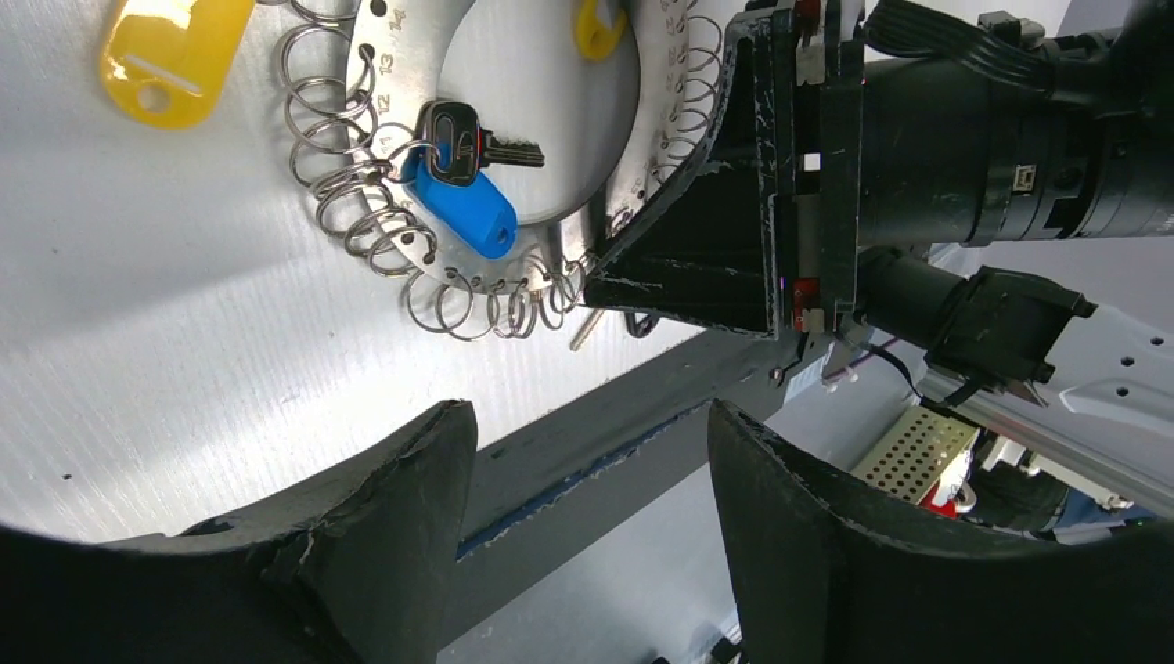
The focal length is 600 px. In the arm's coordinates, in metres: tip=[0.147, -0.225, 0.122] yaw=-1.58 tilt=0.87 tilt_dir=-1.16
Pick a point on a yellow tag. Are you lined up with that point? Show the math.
Yellow tag: pixel (165, 61)
Going straight down, the gripper lands at: (382, 288)
Error right in the image ≈ -0.042 m
Error up in the image ≈ 0.077 m
Image right, in the arm's axes = (cos(yaw), sin(yaw)) = (cos(-1.58), sin(-1.58)) = (-0.009, -1.000)
Image up, in the arm's axes = (-sin(yaw), cos(yaw)) = (1.000, -0.009)
Move = error right × image right + error up × image up = -0.042 × (-0.009, -1.000) + 0.077 × (1.000, -0.009) = (0.077, 0.041) m
Target = tip + move = (0.147, -0.225) + (0.077, 0.041) = (0.224, -0.184) m
Distance to move = √(0.077² + 0.041²) = 0.087 m
Lined up (within 0.02 m)? 0.087 ≥ 0.02, so no
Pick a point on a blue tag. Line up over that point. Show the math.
Blue tag: pixel (475, 208)
Going straight down, the gripper lands at: (382, 288)
Error right in the image ≈ 0.032 m
Error up in the image ≈ 0.024 m
Image right, in the arm's axes = (cos(yaw), sin(yaw)) = (cos(-1.58), sin(-1.58)) = (-0.009, -1.000)
Image up, in the arm's axes = (-sin(yaw), cos(yaw)) = (1.000, -0.009)
Move = error right × image right + error up × image up = 0.032 × (-0.009, -1.000) + 0.024 × (1.000, -0.009) = (0.024, -0.032) m
Target = tip + move = (0.147, -0.225) + (0.024, -0.032) = (0.171, -0.257) m
Distance to move = √(0.024² + (-0.032)²) = 0.040 m
Lined up before moving (within 0.02 m)? 0.040 ≥ 0.02, so no
